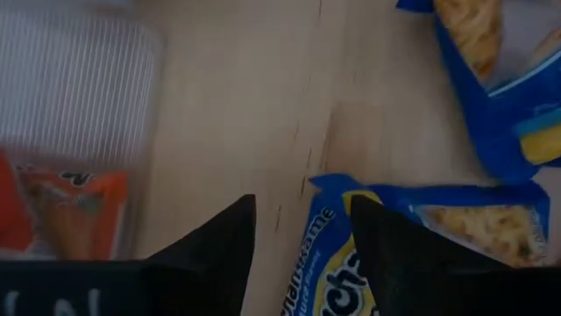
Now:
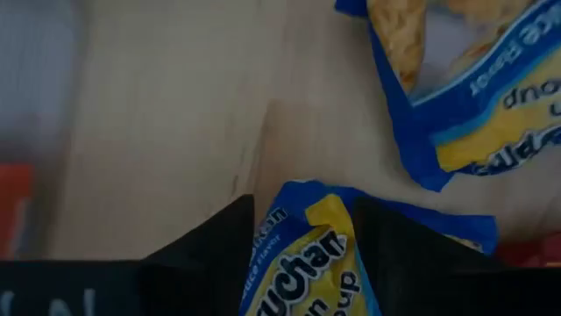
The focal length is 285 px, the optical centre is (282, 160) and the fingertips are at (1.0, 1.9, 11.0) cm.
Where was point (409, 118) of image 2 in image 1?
[486, 110]
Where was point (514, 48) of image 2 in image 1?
out of view
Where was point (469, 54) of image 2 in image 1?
[557, 35]
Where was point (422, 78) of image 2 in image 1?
[501, 67]
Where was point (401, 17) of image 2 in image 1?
[473, 7]
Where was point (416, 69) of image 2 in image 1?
[493, 59]
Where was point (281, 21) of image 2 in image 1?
[341, 25]
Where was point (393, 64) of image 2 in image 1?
[465, 56]
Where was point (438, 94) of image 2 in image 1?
[520, 81]
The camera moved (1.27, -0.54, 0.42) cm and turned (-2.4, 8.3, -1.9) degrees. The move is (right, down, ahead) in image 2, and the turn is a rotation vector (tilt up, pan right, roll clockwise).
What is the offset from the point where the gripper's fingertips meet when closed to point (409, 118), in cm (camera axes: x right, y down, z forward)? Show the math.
Same point in image 1: (486, 110)
Lens distortion: small
Corrected for the turn = (486, 110) rotated by (2.4, -8.3, 1.9) degrees = (432, 108)
Parallax in x = 432 - 409 = 23 px
Pixels from centre = 432 - 282 = 150 px
Depth = (focal length * move right - pixels from centre * move ahead) / parallax = (285 * 1.27 - 150 * 0.42) / 23 = (361.95 - 63) / 23 = 298.95 / 23 = 13.0 cm
Right of the camera = (x - centre x) * depth / focal length = (409 - 282) * 13.0 / 285 = 5.8 cm
Down from the camera = (y - centre y) * depth / focal length = (118 - 160) * 13.0 / 285 = -1.9 cm
Offset = (right, down, depth) - fingertips = (5.8, -1.9, 13.0) - (1.0, 1.9, 11.0) = (4.8, -3.8, 2.0) cm
Would the fingertips close on that exact spot? no
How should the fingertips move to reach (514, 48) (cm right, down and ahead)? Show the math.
Same point in image 1: out of view, so can't triangulate
Estimated depth ~ 10.6 cm
Right of the camera ~ 8.8 cm
Down from the camera ~ -4.2 cm
Offset = (right, down, depth) - fingertips = (8.8, -4.2, 10.6) - (1.0, 1.9, 11.0) = (7.8, -6.1, -0.4) cm
Would the fingertips close on that exact spot? no
